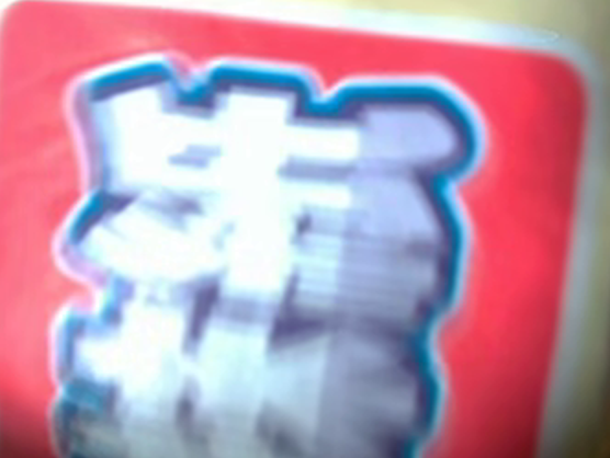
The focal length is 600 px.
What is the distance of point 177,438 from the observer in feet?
0.198

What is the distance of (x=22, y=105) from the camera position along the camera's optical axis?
0.059 m

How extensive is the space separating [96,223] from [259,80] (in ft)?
0.072

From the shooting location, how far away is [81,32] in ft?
0.191

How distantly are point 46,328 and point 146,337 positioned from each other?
0.036 ft

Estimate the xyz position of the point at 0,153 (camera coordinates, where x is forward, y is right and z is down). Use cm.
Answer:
(6.0, -3.1, -0.8)

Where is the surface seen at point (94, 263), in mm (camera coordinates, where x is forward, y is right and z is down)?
(60, -21, 4)

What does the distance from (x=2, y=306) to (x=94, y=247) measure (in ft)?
0.040

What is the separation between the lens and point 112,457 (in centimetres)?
6.1

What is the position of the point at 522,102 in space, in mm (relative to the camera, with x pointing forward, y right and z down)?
(58, 21, -12)

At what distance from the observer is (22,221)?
0.198ft

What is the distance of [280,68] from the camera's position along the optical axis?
0.189 ft

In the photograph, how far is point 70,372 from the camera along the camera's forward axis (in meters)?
0.061

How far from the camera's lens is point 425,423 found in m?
0.059

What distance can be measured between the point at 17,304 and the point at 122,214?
0.050 ft

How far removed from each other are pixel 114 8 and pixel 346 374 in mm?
43

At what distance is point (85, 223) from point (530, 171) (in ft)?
0.145

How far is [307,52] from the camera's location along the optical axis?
2.26 inches
